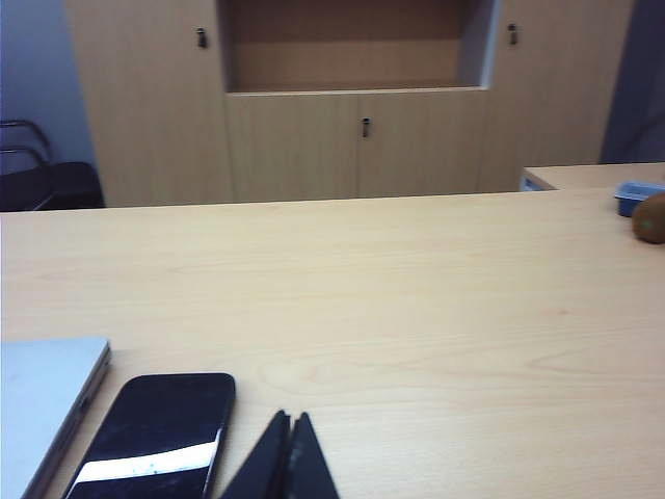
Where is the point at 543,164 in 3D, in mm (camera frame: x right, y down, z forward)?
(884, -358, 2041)

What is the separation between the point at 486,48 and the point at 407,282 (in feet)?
5.56

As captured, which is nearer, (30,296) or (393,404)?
(393,404)

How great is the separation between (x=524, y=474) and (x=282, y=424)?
9.67 inches

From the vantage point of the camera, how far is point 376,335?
41.0 centimetres

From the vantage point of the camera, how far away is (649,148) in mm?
2384

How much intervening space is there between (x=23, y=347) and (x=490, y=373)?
0.36m

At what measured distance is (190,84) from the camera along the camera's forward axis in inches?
69.66

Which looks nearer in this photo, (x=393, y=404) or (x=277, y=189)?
(x=393, y=404)

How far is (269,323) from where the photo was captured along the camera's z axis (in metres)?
0.43

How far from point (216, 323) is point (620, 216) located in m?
0.56

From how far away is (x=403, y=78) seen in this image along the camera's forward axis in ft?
7.47

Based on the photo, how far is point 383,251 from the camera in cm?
56.6

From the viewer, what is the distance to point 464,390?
1.138 feet

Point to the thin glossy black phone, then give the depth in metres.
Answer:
(156, 437), 0.294 metres

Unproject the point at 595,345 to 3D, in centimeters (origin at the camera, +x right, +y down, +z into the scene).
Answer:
(21.4, 8.1, 39.4)

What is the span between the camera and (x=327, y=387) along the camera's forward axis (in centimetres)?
35.1

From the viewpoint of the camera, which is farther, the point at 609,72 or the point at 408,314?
the point at 609,72
